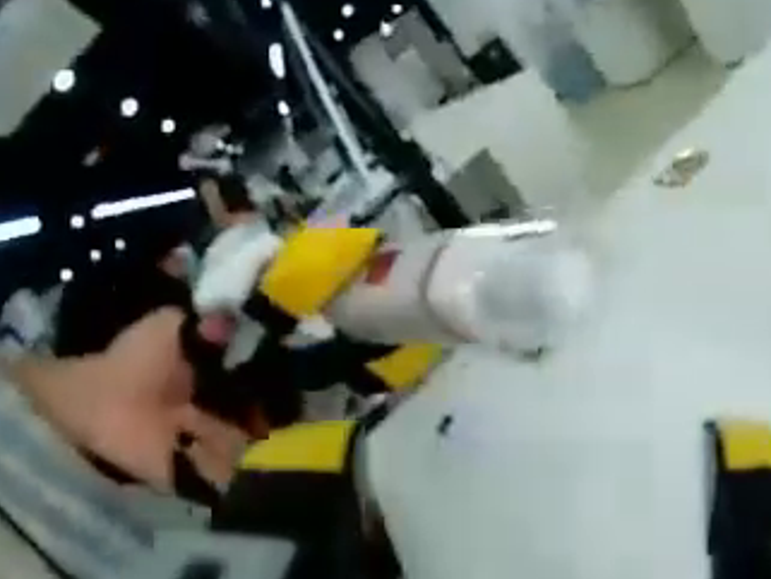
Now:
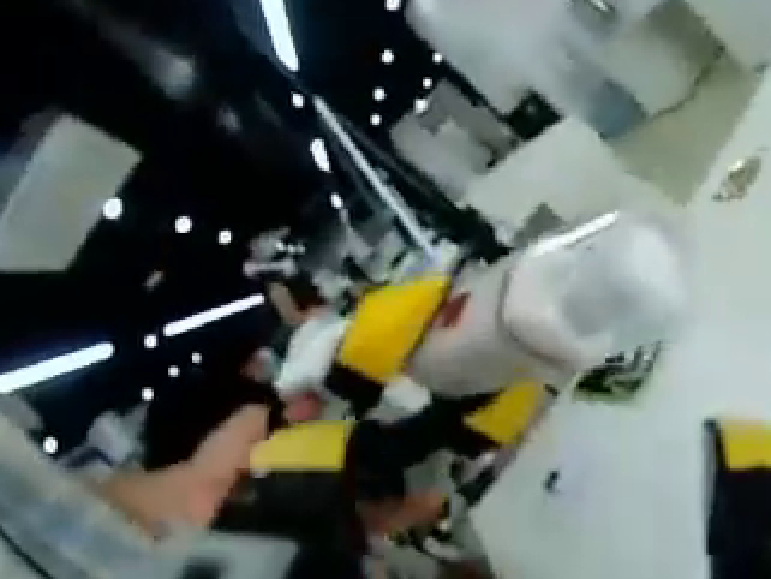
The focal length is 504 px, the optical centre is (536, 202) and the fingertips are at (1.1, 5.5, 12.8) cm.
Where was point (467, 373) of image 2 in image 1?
[381, 328]
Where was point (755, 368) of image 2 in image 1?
[662, 361]
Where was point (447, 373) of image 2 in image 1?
[362, 323]
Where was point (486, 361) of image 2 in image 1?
[402, 324]
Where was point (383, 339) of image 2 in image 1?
[306, 277]
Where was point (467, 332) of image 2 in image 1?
[389, 295]
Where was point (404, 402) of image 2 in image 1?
[314, 332]
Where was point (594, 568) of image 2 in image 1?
[475, 519]
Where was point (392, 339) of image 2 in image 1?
[316, 280]
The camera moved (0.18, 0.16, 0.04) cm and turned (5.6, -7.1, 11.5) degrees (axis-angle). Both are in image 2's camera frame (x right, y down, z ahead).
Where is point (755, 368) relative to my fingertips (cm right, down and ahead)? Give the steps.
In image 1: (662, 361)
Lens distortion: too large to triangulate
Estimated depth ≈ 32.5 cm
Right of the camera ≈ 15.8 cm
Down from the camera ≈ 12.0 cm
Offset = (right, down, depth) - fingertips = (15.8, 12.0, 32.5) - (1.1, 5.5, 12.8) = (14.7, 6.5, 19.7) cm
Is that point where the fingertips would close? no
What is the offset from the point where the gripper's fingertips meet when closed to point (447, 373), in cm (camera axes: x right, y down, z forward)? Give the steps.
In image 1: (362, 323)
Lens distortion: too large to triangulate
Estimated depth ≈ 15.7 cm
Right of the camera ≈ -2.9 cm
Down from the camera ≈ 5.6 cm
Offset = (right, down, depth) - fingertips = (-2.9, 5.6, 15.7) - (1.1, 5.5, 12.8) = (-4.0, 0.1, 2.9) cm
Is that point where the fingertips would close? no
